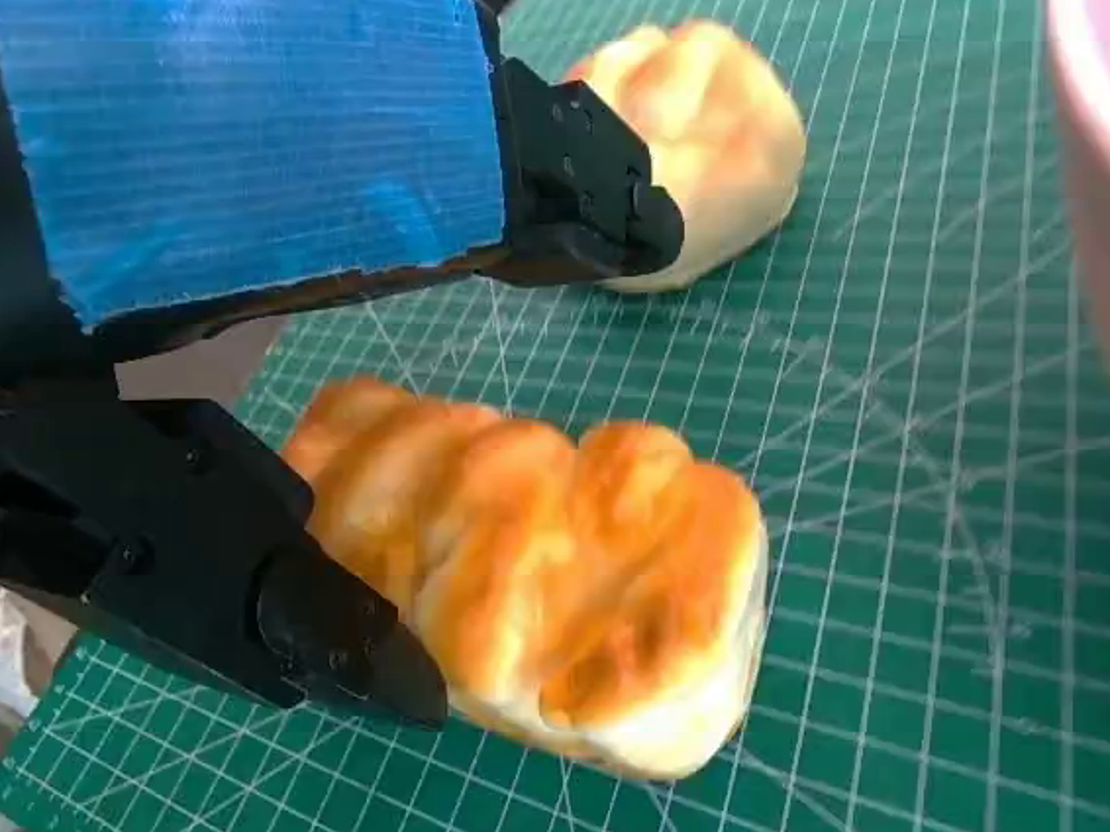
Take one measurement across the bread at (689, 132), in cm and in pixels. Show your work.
Actual size ≈ 6.5 cm
Endpoints: (672, 33), (714, 268)
Size in the image = √((714 - 672)² + (268 - 33)²) = 239 px
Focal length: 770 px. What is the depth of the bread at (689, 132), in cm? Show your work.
Depth = focal length · actual size / size in the image = 770 · 6.5 / 239 = 20.9 cm
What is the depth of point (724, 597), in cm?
11.7
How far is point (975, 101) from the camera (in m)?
0.22
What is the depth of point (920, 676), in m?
0.14
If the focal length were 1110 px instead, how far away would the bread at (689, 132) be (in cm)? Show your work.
Depth = focal length · actual size / size in the image = 1110 · 6.5 / 239 = 30.2 cm
